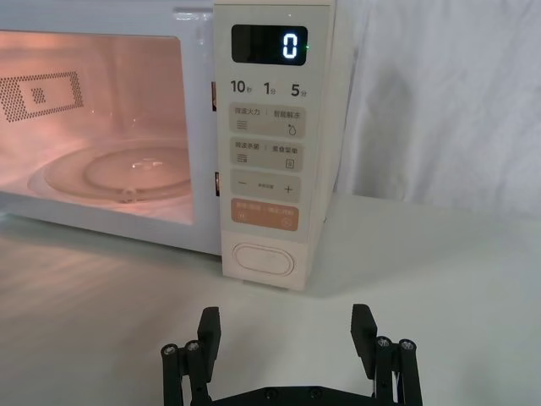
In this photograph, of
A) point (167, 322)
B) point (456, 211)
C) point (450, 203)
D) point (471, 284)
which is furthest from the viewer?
point (450, 203)

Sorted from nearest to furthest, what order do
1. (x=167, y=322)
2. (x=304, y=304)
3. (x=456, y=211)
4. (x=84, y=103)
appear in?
(x=167, y=322), (x=304, y=304), (x=456, y=211), (x=84, y=103)

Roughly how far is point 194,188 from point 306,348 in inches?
6.43

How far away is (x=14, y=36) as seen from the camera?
41.9 cm

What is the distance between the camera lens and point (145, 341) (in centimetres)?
26.8

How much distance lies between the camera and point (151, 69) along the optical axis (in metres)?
0.578

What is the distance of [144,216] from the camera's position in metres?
0.355

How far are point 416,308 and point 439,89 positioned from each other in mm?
359

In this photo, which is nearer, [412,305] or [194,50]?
[194,50]

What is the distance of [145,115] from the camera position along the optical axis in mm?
617

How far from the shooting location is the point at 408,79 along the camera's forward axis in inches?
20.15

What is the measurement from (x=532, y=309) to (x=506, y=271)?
0.059 meters

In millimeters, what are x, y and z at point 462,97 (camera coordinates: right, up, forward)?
(295, 165, 505)

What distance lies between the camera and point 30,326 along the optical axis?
277mm

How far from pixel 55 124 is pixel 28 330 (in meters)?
0.338

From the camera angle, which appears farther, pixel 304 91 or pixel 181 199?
pixel 181 199

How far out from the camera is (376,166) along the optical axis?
1.910ft

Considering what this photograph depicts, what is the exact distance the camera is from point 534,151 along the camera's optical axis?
20.27 inches

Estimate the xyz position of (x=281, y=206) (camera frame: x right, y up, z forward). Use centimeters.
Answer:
(1.0, -0.1, 27.4)

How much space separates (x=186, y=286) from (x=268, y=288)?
0.081m

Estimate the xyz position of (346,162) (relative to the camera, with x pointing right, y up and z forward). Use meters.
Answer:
(0.136, 0.076, 0.594)

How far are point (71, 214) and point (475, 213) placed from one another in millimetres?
548

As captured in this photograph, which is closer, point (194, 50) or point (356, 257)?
point (194, 50)
